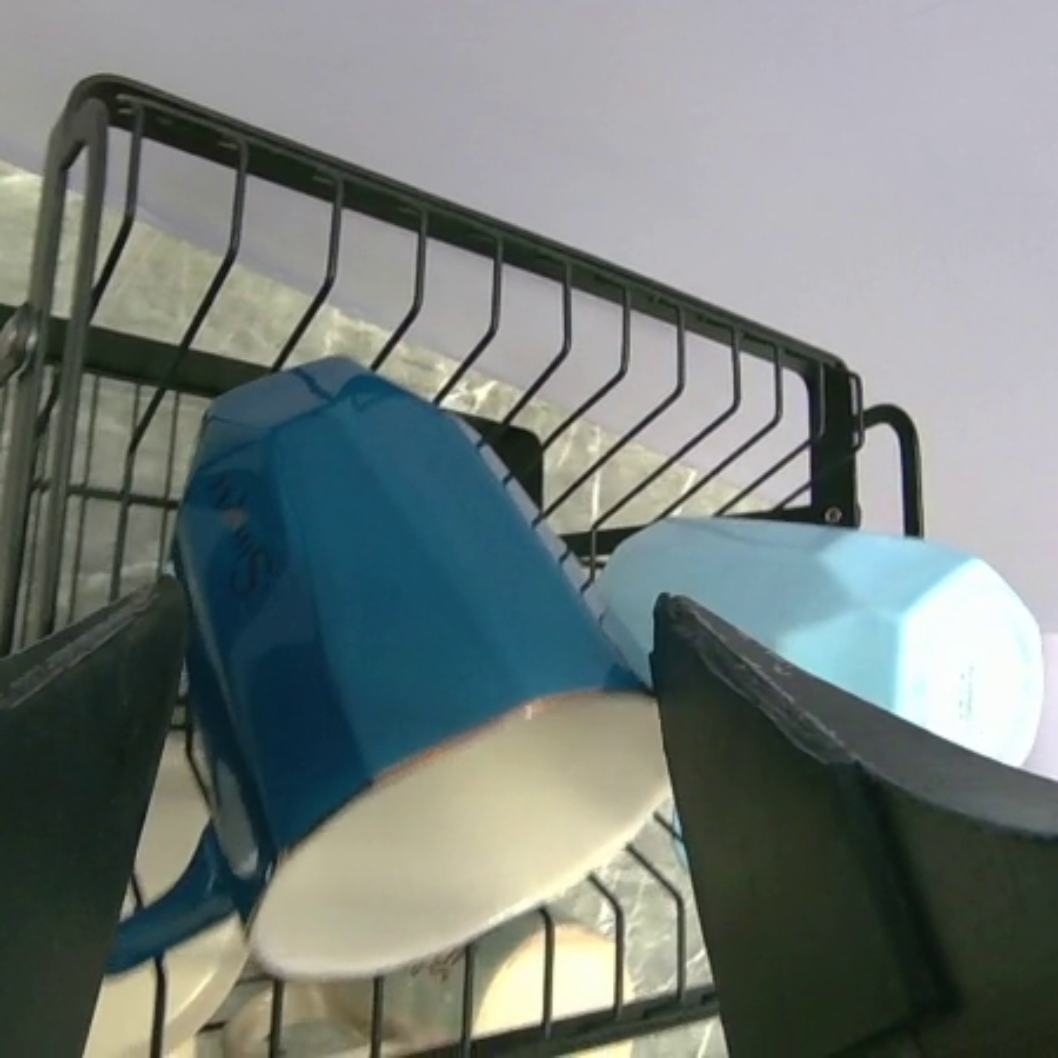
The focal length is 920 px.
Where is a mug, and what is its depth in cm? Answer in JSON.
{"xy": [426, 722], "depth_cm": 13.4}
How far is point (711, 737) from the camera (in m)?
0.12
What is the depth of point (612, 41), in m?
0.29
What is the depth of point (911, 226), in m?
0.35
